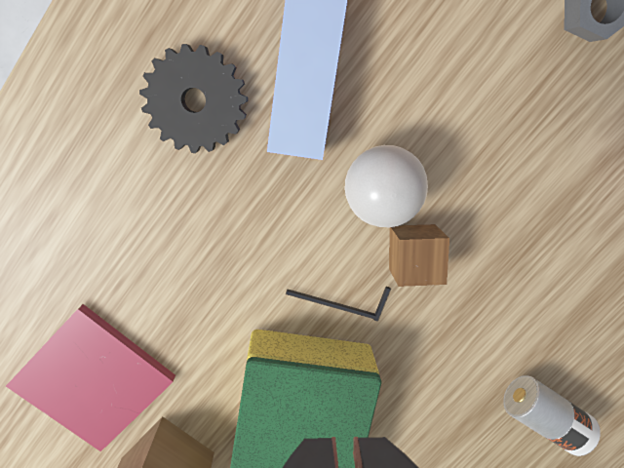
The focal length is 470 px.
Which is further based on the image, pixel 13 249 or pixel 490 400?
pixel 490 400

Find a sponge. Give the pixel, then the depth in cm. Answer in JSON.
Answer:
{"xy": [303, 397], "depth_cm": 24.5}

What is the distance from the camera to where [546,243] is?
26.4cm

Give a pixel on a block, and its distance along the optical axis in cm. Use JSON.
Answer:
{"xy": [418, 254], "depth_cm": 23.6}

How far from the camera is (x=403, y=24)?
228 millimetres

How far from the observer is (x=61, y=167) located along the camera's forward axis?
9.49 inches

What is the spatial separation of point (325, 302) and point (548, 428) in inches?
5.77

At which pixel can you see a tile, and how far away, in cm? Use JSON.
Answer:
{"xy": [91, 378], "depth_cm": 27.0}

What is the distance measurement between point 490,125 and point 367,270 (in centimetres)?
10.0

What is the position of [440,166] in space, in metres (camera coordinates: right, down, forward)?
(0.067, -0.036, 0.249)

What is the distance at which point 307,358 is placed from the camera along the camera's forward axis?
9.82 inches

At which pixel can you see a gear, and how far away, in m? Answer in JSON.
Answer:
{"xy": [175, 90], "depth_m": 0.224}

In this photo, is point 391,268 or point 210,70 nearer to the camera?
point 210,70

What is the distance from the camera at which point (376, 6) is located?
8.85 inches

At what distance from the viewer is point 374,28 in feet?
0.747

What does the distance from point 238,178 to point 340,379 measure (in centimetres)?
11.6

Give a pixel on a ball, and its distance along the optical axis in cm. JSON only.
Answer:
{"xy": [386, 186], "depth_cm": 21.1}

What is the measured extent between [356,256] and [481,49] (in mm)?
122

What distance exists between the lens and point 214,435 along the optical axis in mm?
292

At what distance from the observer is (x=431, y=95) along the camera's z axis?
23.8cm

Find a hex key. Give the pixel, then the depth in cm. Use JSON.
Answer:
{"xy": [342, 306], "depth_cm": 26.7}

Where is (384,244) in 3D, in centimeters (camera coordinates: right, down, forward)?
(4.0, 0.6, 26.0)

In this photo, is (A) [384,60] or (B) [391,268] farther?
(B) [391,268]
